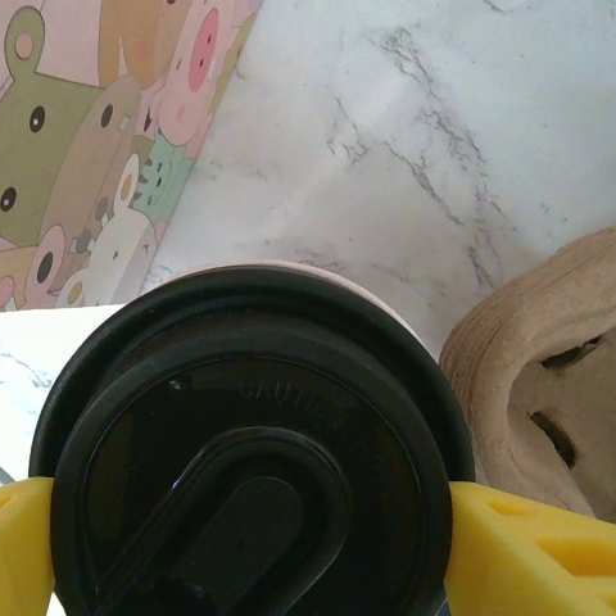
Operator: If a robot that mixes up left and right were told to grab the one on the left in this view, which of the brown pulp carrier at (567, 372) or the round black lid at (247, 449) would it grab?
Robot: the brown pulp carrier
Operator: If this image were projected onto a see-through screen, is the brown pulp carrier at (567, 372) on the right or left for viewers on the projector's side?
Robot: right
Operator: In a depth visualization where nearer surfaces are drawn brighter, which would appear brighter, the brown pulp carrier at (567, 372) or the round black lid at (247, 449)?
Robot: the round black lid
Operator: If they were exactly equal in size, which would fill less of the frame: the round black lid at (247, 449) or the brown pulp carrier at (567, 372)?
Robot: the brown pulp carrier
